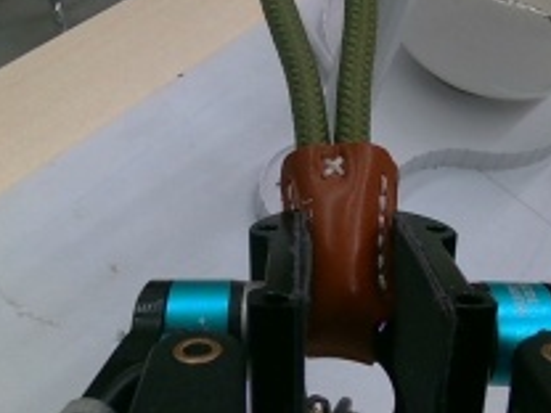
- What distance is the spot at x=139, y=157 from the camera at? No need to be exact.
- 29 cm
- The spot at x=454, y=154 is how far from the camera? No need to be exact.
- 30 cm
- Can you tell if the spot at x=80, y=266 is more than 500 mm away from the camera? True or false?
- false
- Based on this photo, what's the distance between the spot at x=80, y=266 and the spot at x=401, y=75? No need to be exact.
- 20 cm
